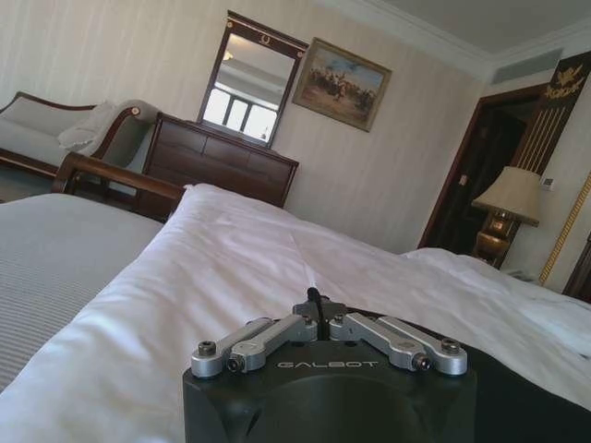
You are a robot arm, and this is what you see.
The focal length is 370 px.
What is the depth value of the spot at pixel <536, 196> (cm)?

Approximately 235.2 cm

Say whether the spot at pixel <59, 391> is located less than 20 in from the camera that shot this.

Yes

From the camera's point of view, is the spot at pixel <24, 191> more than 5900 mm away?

No

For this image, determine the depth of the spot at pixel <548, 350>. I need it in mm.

Approximately 836 mm

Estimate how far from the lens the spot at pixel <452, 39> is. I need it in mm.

Approximately 3443 mm

